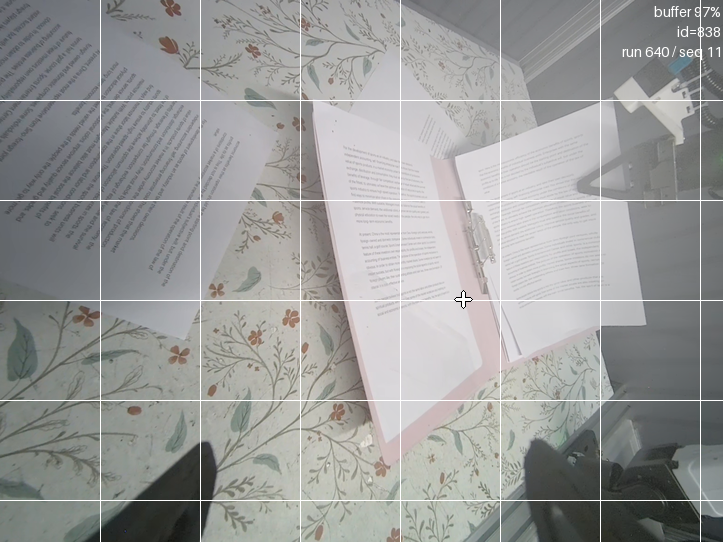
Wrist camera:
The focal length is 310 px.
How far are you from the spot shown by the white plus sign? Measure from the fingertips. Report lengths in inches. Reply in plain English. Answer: Distance from the fingertips to the spot shown by the white plus sign: 14.5 in.
